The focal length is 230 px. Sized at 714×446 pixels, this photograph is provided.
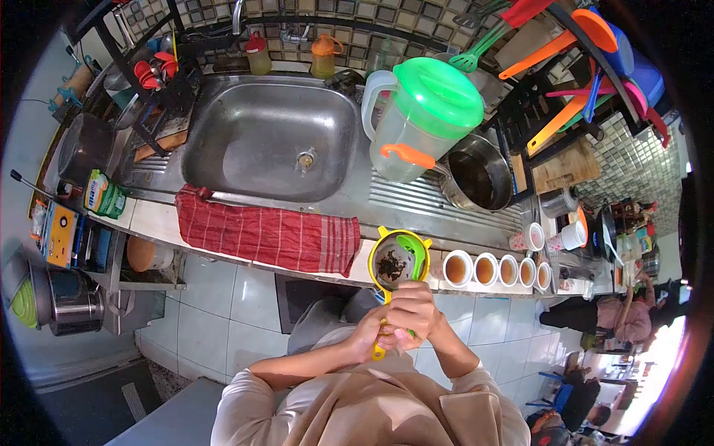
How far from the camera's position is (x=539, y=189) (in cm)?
38.8

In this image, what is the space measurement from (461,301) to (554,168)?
49.79 inches

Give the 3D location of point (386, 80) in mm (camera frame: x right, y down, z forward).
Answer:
(56, -221, 283)

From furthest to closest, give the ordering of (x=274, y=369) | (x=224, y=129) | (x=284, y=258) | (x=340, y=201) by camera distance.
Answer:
1. (x=224, y=129)
2. (x=340, y=201)
3. (x=284, y=258)
4. (x=274, y=369)

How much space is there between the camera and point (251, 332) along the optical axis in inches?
45.93

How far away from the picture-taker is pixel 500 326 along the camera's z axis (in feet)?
4.53

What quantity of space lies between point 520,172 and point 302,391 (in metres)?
0.64

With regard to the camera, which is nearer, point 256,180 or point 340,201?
point 340,201

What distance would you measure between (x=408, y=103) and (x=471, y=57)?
133 mm

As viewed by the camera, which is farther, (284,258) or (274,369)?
(284,258)

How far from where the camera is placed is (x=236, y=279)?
1.25 meters

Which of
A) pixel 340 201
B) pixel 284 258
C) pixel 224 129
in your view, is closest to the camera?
pixel 284 258

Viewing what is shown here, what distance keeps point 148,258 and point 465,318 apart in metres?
2.00

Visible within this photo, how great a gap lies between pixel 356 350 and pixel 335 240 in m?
0.23

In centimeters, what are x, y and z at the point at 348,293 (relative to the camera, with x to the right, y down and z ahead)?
(0.2, 33.8, 118.2)

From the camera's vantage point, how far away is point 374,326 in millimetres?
303

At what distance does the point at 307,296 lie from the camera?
4.046 feet

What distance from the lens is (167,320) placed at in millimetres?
1131

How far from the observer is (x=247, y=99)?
24.00 inches

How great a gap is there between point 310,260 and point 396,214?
0.703ft

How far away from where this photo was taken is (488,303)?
1417 mm

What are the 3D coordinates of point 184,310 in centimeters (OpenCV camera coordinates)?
(-108.5, 53.9, 116.6)
